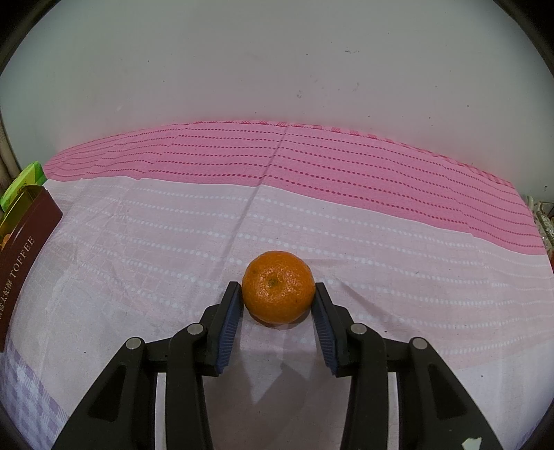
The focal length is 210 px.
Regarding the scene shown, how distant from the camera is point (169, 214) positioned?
0.185 metres

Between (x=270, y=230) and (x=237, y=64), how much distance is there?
262 millimetres

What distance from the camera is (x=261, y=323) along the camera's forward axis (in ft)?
0.413

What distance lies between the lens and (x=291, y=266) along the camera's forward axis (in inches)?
4.69

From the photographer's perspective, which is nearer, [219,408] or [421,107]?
[219,408]

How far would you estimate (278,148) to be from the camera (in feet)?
0.831

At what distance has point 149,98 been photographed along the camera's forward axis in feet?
0.929

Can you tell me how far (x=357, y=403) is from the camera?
43 mm

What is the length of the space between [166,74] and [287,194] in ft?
1.015

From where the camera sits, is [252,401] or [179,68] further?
[179,68]

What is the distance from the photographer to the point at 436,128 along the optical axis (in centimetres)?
24.5

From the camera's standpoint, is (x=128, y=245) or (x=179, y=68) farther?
(x=179, y=68)

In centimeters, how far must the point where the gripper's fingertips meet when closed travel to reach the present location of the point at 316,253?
4.8

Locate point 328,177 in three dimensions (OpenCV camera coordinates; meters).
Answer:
(0.054, -0.062, 0.219)

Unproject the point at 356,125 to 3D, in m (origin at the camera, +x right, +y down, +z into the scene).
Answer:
(0.122, -0.170, 0.285)

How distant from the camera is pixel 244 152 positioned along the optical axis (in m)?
0.248

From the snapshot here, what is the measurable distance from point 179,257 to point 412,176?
27.5 centimetres

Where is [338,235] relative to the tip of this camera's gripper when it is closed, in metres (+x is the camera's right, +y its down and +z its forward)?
(0.049, -0.037, 0.043)

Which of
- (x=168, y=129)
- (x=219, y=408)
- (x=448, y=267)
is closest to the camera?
(x=219, y=408)

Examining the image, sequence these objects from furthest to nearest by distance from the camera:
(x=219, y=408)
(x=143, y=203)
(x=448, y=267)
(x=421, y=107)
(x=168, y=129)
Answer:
(x=168, y=129) → (x=421, y=107) → (x=143, y=203) → (x=448, y=267) → (x=219, y=408)

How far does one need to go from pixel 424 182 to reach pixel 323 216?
161 mm

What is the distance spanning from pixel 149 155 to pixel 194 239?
19.1 cm

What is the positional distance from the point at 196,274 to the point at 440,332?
0.625 feet

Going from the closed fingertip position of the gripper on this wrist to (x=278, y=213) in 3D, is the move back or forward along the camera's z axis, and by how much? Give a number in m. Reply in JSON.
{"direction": "forward", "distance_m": 0.055}

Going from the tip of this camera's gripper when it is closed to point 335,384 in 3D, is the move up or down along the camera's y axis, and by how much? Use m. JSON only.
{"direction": "down", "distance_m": 0.051}

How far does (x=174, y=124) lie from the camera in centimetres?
31.7

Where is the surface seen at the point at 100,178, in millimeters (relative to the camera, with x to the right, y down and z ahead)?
(-268, -87, 235)
